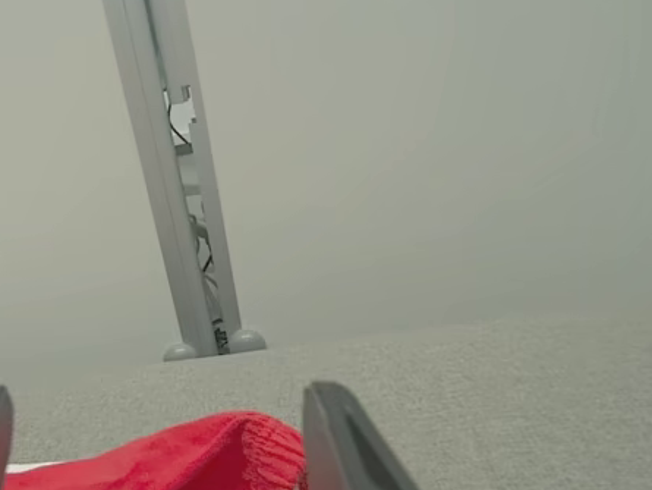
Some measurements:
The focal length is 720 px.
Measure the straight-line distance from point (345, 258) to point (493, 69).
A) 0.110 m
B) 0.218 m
B)
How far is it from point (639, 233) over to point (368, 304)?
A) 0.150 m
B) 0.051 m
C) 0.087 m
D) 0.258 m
D)
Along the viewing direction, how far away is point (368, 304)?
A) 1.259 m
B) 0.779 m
B)
